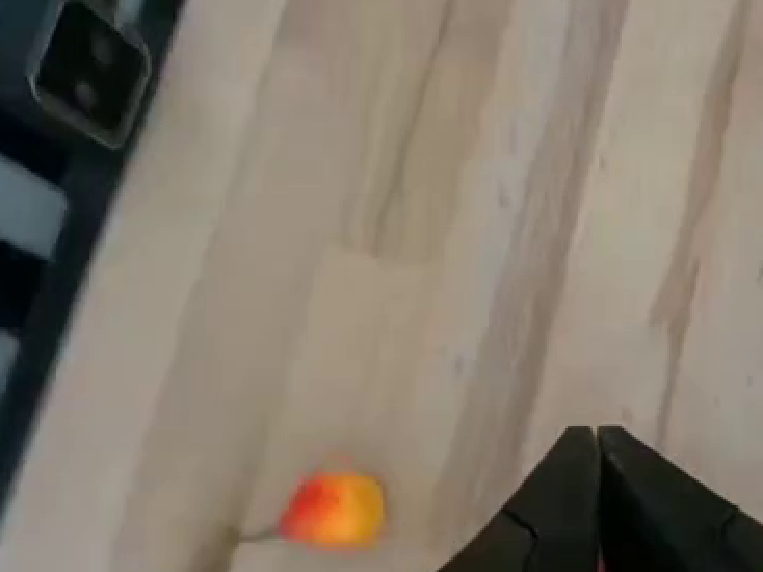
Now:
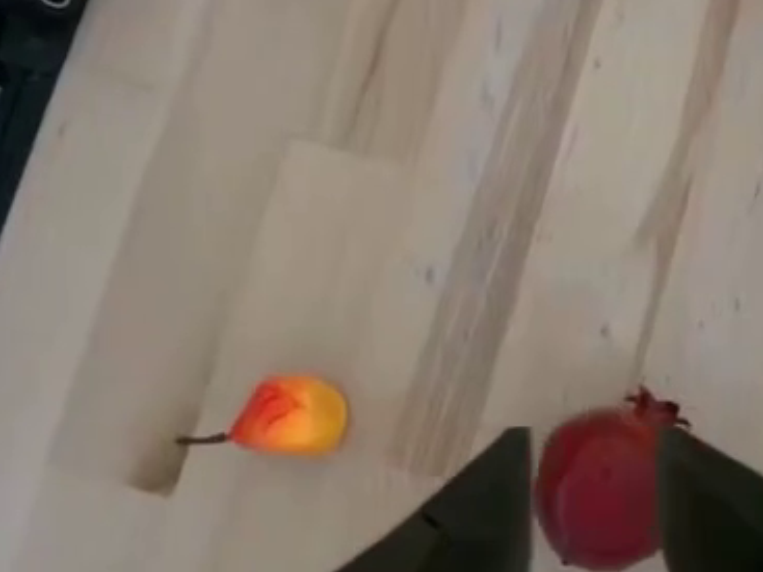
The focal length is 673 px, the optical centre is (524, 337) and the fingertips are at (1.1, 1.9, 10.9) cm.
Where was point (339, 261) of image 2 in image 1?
[374, 357]
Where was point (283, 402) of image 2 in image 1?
[325, 498]
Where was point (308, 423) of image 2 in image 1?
[349, 516]
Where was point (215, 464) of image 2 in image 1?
[264, 559]
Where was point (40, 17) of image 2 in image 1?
[96, 156]
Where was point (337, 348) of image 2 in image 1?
[375, 441]
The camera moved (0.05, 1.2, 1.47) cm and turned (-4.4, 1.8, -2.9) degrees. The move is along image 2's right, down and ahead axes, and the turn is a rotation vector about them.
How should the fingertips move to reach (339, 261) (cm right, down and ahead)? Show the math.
In image 1: (374, 357)
Lens distortion: small
With the camera's turn undone = (374, 357) rotated by (4.4, -1.8, 2.9) degrees = (352, 297)
Disparity in y = 297 - 261 = 36 px
Pixels from centre = 297 - 337 = -40 px
Depth = (focal length × move down - pixels from centre × move ahead) / disparity = (673 × 1.2 - (-40) × 1.47) / 36 = (807.6 - (-58.8)) / 36 = 866.4 / 36 = 24.1 cm
Right of the camera = (x - centre x) × depth / focal length = (339 - 524) × 24.1 / 673 = -6.6 cm
Down from the camera = (y - centre y) × depth / focal length = (261 - 337) × 24.1 / 673 = -2.7 cm
Offset = (right, down, depth) - fingertips = (-6.6, -2.7, 24.1) - (1.1, 1.9, 10.9) = (-7.7, -4.6, 13.2) cm
Between the fingers? no
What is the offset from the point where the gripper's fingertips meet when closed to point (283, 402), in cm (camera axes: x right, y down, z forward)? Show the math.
In image 1: (325, 498)
Lens distortion: small
With the camera's turn undone = (325, 498) rotated by (4.4, -1.8, 2.9) degrees = (298, 435)
Disparity in y = 435 - 402 = 33 px
Pixels from centre = 435 - 337 = 98 px
Depth = (focal length × move down - pixels from centre × move ahead) / disparity = (673 × 1.2 - 98 × 1.47) / 33 = (807.6 - 144.06) / 33 = 663.54 / 33 = 20.1 cm
Right of the camera = (x - centre x) × depth / focal length = (283 - 524) × 20.1 / 673 = -7.2 cm
Down from the camera = (y - centre y) × depth / focal length = (402 - 337) × 20.1 / 673 = 1.9 cm
Offset = (right, down, depth) - fingertips = (-7.2, 1.9, 20.1) - (1.1, 1.9, 10.9) = (-8.3, 0.0, 9.2) cm
Between the fingers? no
